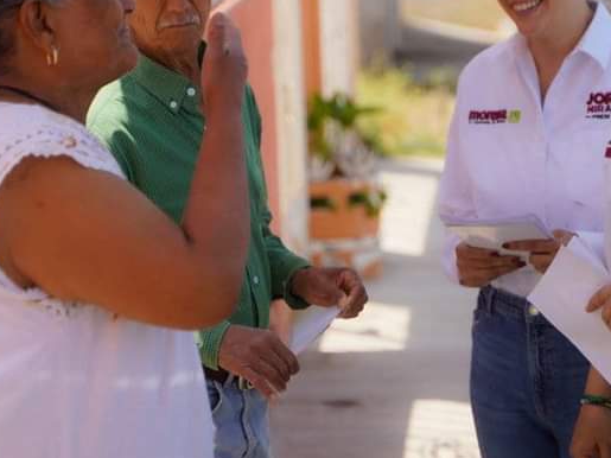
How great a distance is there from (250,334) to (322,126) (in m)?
7.34

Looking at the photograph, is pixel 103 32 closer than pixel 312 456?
Yes

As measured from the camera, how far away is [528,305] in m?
3.81

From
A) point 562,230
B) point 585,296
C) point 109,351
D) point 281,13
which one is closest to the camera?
point 109,351

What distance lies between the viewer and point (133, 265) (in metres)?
2.18

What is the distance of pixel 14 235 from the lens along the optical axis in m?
2.18

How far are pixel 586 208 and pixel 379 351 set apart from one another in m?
4.68

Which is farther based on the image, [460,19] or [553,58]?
[460,19]

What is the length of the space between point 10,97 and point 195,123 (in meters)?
0.84

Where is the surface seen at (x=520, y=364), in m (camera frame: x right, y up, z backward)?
(0.47, -0.30, -3.83)

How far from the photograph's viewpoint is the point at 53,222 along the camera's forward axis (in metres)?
2.18

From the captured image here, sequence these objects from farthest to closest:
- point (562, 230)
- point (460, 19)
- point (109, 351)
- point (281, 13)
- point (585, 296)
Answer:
point (460, 19) → point (281, 13) → point (562, 230) → point (585, 296) → point (109, 351)

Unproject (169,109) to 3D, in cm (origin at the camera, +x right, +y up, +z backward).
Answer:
(-24, 21, -312)

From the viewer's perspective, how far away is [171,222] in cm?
226

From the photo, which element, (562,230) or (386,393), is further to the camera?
(386,393)

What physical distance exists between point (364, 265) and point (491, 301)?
6.01m

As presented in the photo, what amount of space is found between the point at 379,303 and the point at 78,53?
7169mm

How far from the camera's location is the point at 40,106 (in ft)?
7.60

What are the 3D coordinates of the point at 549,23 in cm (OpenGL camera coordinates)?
(55, 47, -391)

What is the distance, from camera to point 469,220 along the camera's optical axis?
12.5 ft

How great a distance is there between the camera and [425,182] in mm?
13473

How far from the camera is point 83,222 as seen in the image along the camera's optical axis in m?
2.17

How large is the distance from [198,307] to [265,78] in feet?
18.0
